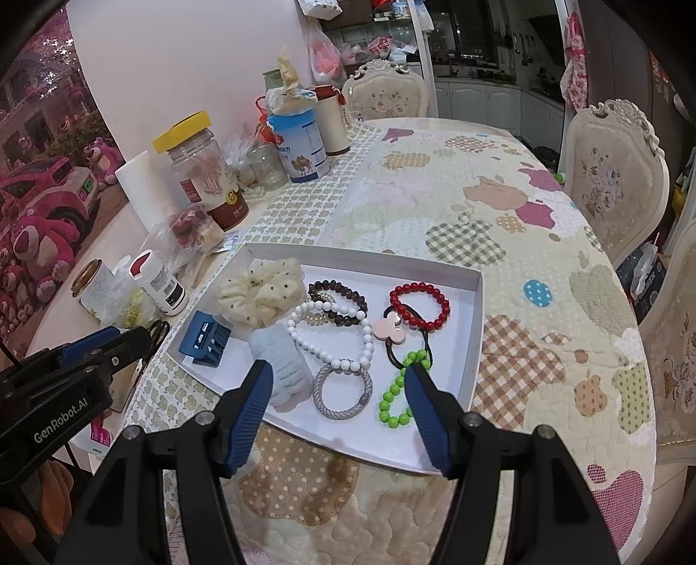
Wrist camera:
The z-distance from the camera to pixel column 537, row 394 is 18.7 cm.
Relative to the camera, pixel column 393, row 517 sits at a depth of 15.8 cm.
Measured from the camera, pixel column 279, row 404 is 23.0 cm away.
